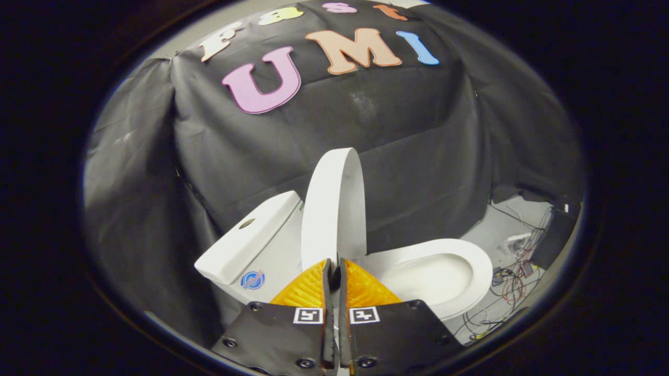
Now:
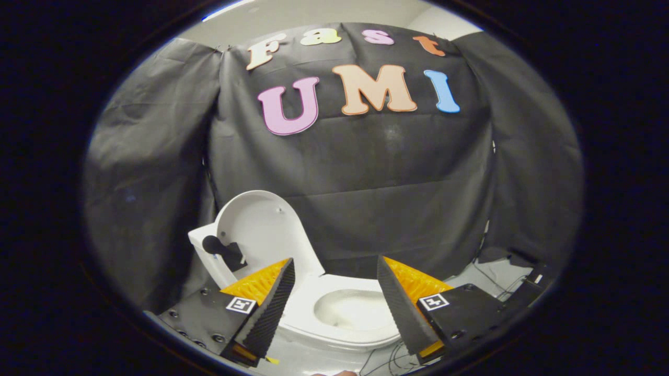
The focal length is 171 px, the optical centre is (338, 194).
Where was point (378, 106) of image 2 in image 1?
[365, 63]
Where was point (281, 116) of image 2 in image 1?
[257, 92]
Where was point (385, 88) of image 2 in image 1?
[366, 47]
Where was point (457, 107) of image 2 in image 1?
[436, 60]
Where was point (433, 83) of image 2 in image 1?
[408, 41]
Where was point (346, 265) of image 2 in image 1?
[376, 238]
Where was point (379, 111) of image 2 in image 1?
[367, 67]
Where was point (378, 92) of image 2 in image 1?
[361, 51]
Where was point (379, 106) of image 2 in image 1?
[365, 63]
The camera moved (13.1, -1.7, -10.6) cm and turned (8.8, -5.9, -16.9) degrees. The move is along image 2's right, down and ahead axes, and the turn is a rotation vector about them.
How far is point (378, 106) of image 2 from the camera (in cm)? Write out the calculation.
In image 1: (365, 63)
Lens distortion: too large to triangulate
Depth ~ 63.2 cm
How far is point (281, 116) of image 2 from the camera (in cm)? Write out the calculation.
In image 1: (257, 92)
Lens distortion: too large to triangulate
Depth ~ 67.3 cm
